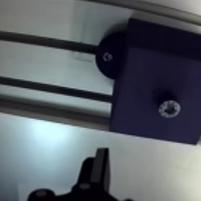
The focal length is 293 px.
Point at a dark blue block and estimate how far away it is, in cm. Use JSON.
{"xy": [166, 81], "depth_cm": 20.6}
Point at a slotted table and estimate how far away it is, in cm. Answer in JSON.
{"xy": [37, 57], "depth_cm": 26.7}
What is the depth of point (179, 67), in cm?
19.9
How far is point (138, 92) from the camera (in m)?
0.211
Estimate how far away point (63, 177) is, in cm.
34.7
